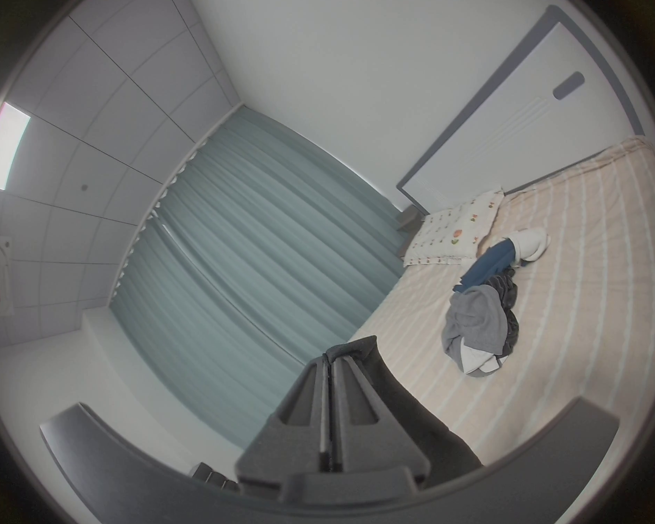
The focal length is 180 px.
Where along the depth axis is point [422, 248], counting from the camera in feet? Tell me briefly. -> 3.4 ft.
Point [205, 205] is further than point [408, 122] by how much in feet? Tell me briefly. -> by 2.7 ft
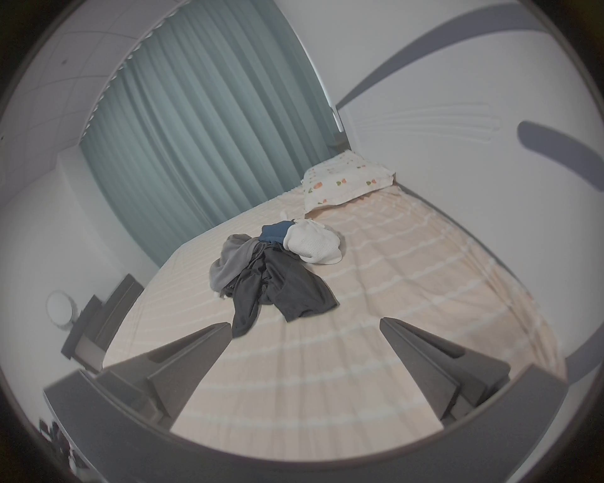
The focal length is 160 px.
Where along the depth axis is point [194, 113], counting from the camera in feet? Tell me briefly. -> 3.7 ft.
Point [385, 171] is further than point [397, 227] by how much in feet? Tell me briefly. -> by 0.6 ft
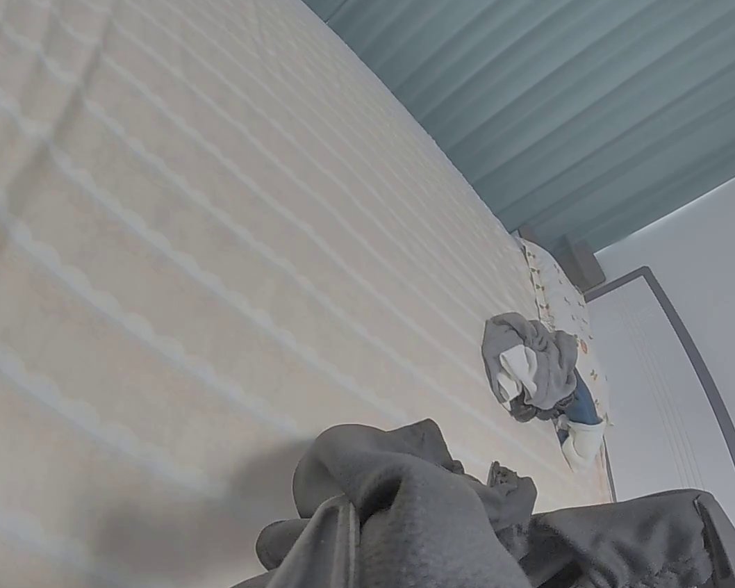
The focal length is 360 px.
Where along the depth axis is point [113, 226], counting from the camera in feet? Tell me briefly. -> 0.8 ft.
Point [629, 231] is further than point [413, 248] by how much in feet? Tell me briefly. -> by 3.3 ft
